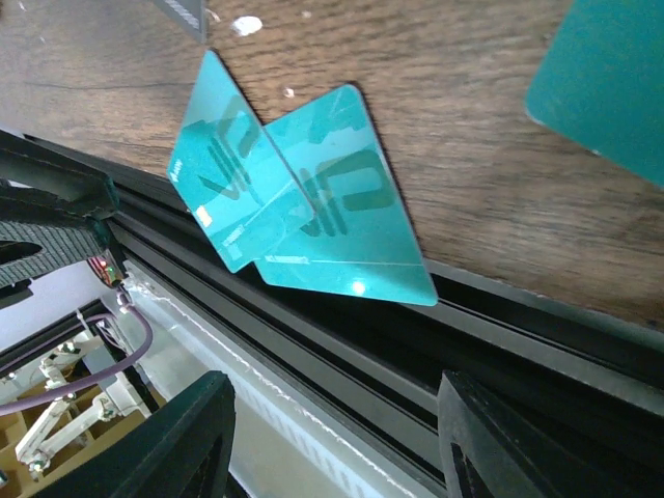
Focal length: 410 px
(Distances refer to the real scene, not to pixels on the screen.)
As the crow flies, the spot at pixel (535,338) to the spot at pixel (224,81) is 10.1 cm.
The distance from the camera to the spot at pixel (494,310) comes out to 8.9 cm.
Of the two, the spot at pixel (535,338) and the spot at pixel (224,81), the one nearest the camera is the spot at pixel (535,338).
